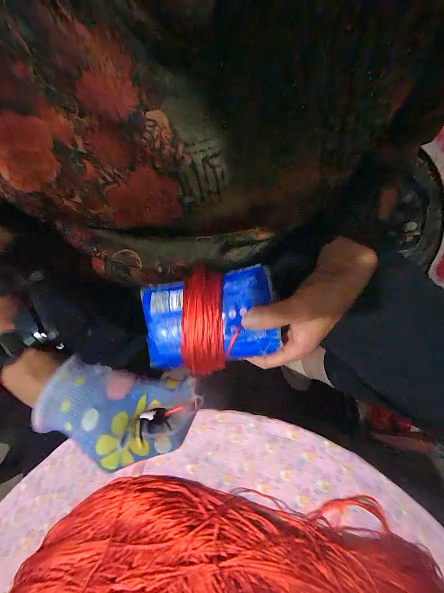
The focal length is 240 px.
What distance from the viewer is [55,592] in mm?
272

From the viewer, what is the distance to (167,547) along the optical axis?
0.275 metres

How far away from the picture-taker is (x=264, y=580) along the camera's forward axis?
0.255m

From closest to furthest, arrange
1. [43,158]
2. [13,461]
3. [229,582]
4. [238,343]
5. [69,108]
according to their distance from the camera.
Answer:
[69,108] < [43,158] < [238,343] < [229,582] < [13,461]

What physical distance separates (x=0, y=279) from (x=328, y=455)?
417mm

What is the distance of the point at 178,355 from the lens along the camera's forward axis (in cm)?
22.7

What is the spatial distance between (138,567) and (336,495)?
0.258 meters

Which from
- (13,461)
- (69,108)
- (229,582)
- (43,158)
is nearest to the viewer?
(69,108)

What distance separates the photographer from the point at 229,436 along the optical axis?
32.1 cm

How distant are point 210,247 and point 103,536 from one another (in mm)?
371

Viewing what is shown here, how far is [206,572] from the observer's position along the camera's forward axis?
0.874 ft

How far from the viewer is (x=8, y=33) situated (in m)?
0.125

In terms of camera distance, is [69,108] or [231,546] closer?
[69,108]

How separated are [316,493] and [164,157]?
400 mm

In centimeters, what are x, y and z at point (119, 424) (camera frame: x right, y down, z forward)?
(-7.9, 10.0, 18.3)

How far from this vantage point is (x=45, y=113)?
0.146 m

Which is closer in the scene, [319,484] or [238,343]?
[238,343]

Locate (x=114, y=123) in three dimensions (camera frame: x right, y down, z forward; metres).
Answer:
(-0.061, -0.097, 0.145)

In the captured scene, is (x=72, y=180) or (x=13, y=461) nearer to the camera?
(x=72, y=180)

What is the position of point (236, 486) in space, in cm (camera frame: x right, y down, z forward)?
(2.0, 25.5, 30.6)

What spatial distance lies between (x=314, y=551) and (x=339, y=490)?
2.78 inches

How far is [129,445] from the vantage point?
18.0 cm

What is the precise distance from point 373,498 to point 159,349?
0.327m
